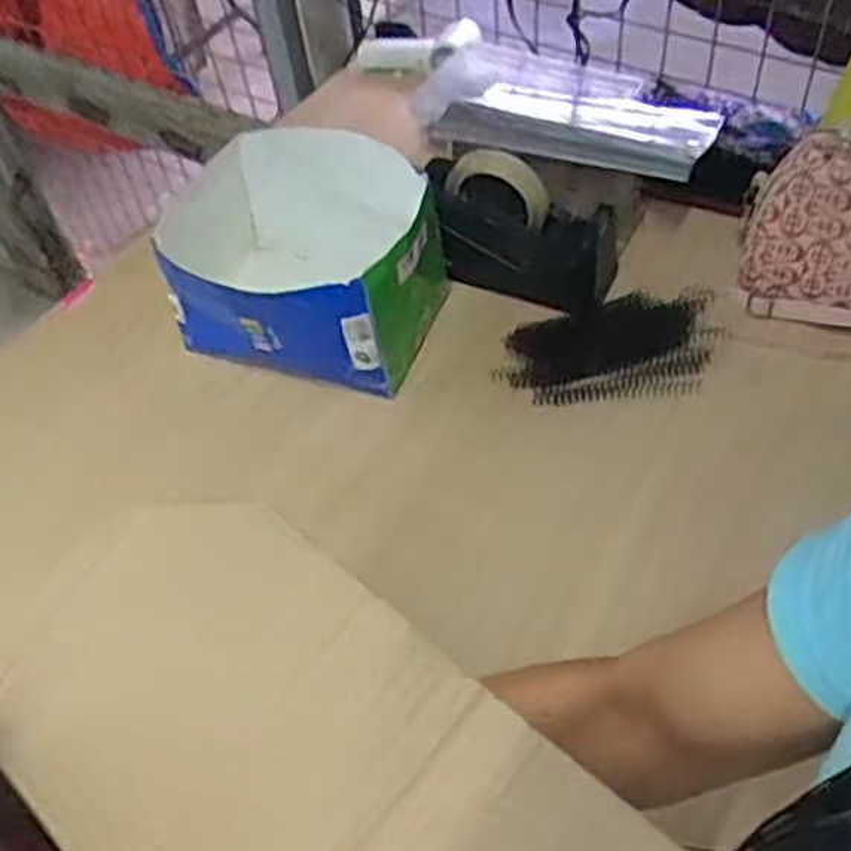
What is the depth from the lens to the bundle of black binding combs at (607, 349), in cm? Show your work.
Edges: (508, 356), (722, 334)
True span across the view ≈ 20.4 cm
Span in the image = √((722 - 508)² + (356 - 334)²) = 215 px
Focal length ≈ 920 px
Distance = focal length · true span / span in the image = 920 · 20.4 / 215 = 87.3 cm
